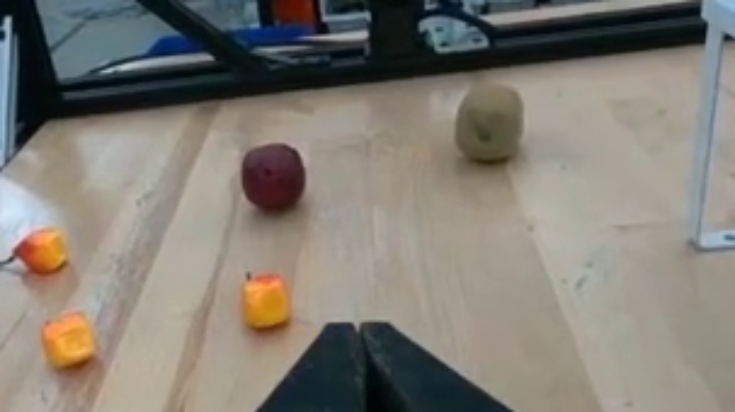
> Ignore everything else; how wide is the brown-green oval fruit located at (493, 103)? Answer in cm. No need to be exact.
Approximately 4 centimetres.
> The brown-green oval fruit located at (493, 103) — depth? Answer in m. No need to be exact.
Approximately 0.54 metres.
